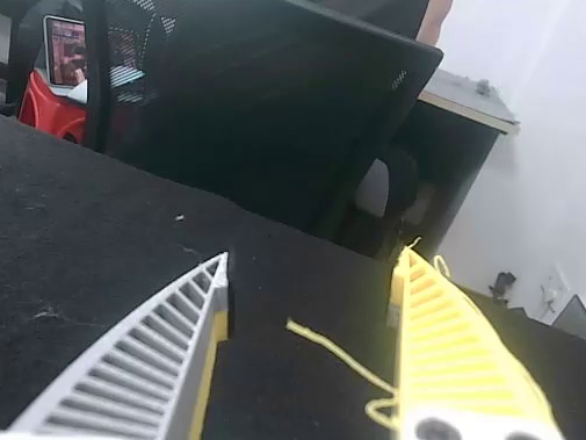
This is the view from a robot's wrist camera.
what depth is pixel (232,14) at ~58.7 centimeters
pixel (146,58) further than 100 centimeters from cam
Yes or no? no
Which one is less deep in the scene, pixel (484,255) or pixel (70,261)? pixel (70,261)
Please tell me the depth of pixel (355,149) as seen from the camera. ~71.3 centimeters
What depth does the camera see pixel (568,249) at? ~138.7 centimeters
